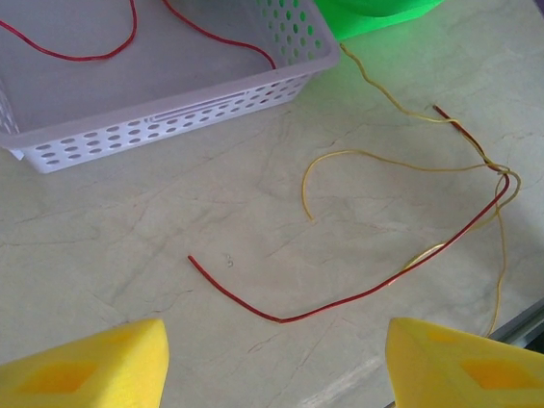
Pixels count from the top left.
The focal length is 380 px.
The surface at x=193, y=68 has a depth from the camera of 35 cm.
The distance between the lens and the surface at x=73, y=377 is 7 cm.
Of the surface at x=435, y=400 and the surface at x=58, y=324, the more distant from the viewpoint is the surface at x=58, y=324.
From where the picture was taken, the surface at x=341, y=354 is about 32 cm away.
Relative to the camera, the surface at x=397, y=270 sits at a depth of 36 cm.
From where the picture was taken, the surface at x=491, y=255 is about 40 cm away.
